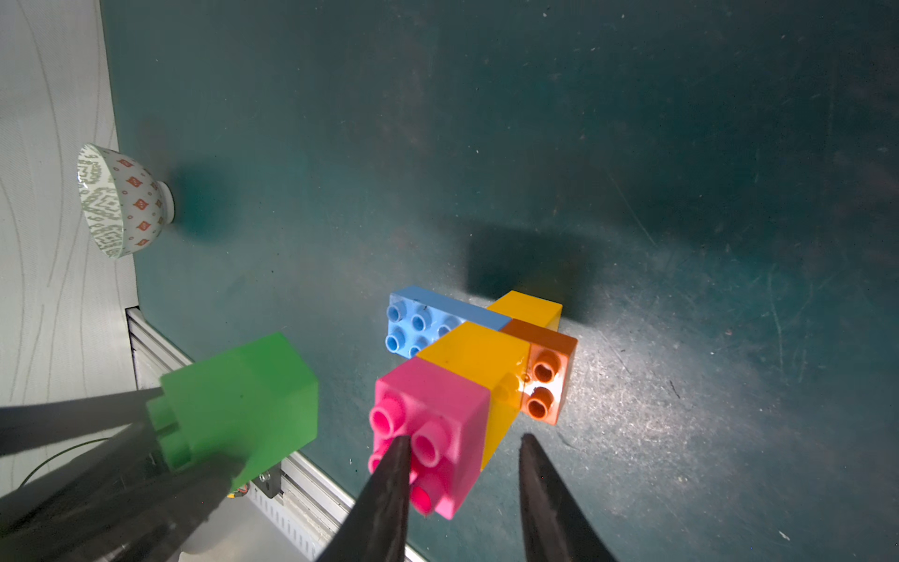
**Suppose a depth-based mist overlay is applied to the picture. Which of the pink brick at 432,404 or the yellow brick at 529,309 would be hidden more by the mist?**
the yellow brick

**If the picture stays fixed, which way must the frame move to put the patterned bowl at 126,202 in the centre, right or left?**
left

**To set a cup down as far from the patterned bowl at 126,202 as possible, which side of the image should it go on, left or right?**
right

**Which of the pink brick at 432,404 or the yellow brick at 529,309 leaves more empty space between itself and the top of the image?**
the pink brick

